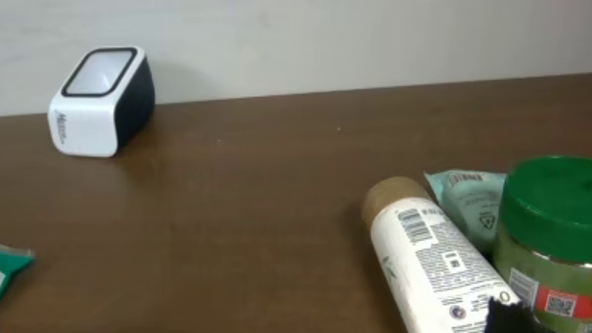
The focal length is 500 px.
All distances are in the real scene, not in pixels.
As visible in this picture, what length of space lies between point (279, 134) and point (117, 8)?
10.28 inches

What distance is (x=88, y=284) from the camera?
360 millimetres

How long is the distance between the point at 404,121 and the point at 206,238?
25.8cm

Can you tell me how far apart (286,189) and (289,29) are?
0.771 ft

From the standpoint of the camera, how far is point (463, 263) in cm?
28.3

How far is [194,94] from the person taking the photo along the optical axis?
63.9 cm

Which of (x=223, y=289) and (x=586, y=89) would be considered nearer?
(x=223, y=289)

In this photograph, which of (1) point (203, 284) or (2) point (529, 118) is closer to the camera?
(1) point (203, 284)

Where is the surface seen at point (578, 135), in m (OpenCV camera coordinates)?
(0.258, -0.029, 0.498)

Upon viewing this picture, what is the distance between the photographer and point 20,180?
0.500 m

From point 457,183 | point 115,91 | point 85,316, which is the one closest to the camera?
point 85,316

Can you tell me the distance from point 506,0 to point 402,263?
0.406 meters

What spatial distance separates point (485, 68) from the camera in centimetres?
61.7

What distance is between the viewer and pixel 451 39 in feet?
1.971

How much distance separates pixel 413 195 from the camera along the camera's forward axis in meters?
0.343

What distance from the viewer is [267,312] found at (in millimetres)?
329

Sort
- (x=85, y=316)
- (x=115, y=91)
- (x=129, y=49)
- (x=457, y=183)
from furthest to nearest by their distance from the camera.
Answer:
(x=129, y=49), (x=115, y=91), (x=457, y=183), (x=85, y=316)

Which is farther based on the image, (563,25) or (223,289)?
(563,25)

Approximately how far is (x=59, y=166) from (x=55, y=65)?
181 mm

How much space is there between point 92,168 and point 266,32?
259mm

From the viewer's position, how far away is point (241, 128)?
565mm

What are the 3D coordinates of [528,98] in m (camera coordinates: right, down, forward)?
(0.246, -0.073, 0.570)

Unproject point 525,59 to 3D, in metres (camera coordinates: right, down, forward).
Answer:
(0.261, -0.125, 0.612)
